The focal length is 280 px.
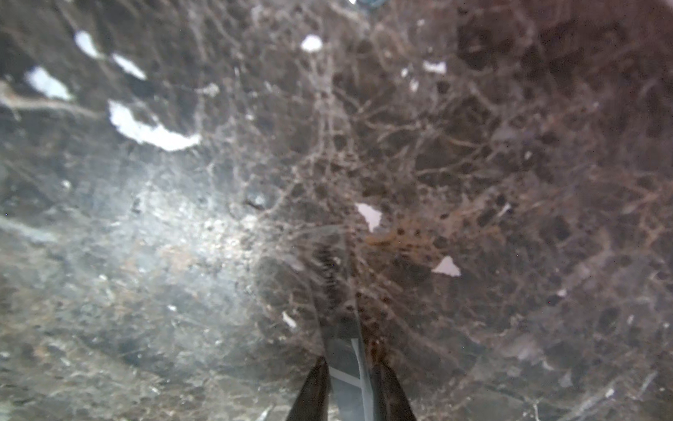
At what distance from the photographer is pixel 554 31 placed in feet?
0.214

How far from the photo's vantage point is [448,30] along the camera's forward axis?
0.065 m

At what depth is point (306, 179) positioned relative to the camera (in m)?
0.075

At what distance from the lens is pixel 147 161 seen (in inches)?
2.90

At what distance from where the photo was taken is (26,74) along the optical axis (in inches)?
2.69

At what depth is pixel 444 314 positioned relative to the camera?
3.43 inches

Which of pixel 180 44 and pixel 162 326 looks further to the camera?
pixel 162 326

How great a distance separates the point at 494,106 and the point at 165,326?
11.1 centimetres

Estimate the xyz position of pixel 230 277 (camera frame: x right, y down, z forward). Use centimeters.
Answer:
(-3.1, 1.9, 8.3)

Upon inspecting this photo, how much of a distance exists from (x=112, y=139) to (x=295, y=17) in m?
0.053

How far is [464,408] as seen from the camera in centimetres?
9.9

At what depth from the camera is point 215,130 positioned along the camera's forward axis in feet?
0.235

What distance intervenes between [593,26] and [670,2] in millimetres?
17

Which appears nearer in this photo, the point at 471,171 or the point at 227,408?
the point at 471,171

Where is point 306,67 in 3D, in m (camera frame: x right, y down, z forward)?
(-0.007, -0.031, 0.068)

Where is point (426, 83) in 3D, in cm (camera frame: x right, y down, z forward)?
(2.2, -2.8, 6.8)

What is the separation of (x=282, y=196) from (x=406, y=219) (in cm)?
3.5

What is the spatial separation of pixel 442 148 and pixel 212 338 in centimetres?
8.7

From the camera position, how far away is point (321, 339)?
0.090 meters

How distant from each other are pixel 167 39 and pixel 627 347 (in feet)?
0.532

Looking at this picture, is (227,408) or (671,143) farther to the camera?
(227,408)
